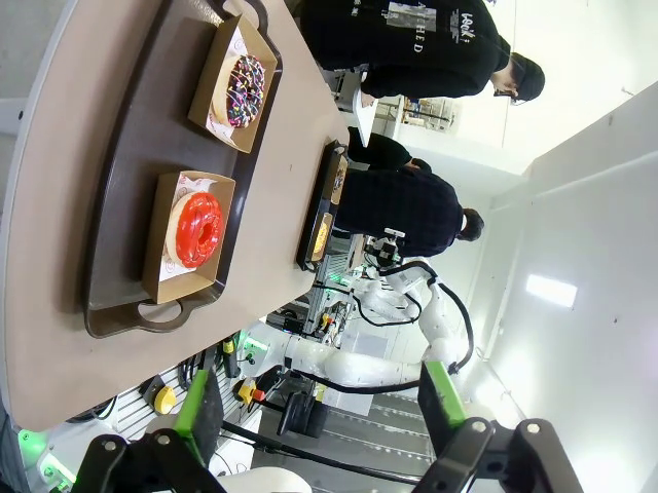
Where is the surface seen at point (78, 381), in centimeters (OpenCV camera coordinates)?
(-25.4, 13.3, 30.3)

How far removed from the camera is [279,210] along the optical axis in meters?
0.790

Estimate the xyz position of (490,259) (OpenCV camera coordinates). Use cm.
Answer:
(229.8, 11.3, 490.1)

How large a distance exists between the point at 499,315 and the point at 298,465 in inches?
118.90

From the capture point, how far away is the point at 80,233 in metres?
0.278

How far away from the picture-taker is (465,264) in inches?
203.32

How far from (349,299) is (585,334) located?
1926mm

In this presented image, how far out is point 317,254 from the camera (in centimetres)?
112.5

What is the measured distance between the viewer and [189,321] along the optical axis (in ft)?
1.706

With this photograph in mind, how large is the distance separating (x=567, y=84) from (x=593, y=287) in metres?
2.088

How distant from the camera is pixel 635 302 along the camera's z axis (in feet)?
5.607

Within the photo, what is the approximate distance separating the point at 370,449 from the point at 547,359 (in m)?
2.673

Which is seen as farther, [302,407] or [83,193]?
[302,407]

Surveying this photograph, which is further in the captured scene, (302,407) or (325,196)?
(302,407)

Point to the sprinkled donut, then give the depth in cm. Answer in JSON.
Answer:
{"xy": [246, 90], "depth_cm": 41.7}

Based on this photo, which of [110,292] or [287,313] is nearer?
[110,292]

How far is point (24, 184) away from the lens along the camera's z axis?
0.675 ft

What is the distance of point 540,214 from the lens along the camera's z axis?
12.316ft

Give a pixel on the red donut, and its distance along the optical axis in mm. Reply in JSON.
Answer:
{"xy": [198, 231], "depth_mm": 412}
